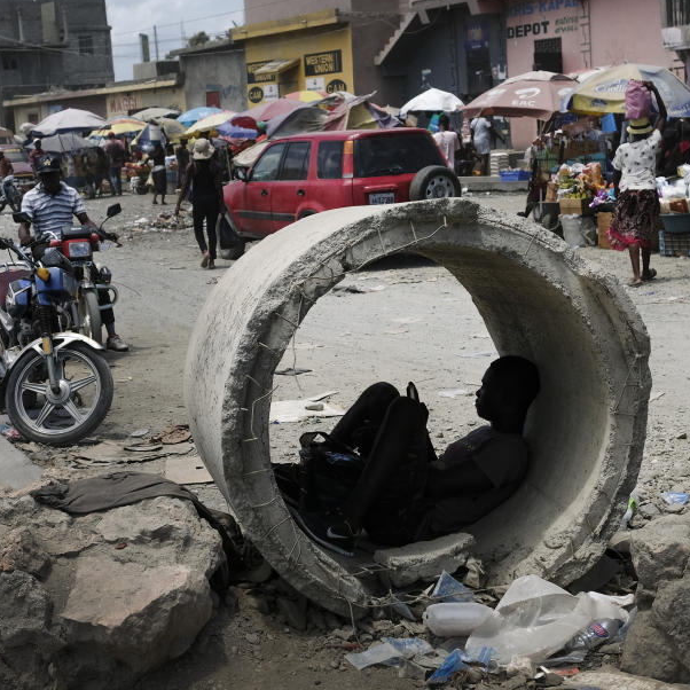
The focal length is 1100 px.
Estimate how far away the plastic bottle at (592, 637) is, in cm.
406.6
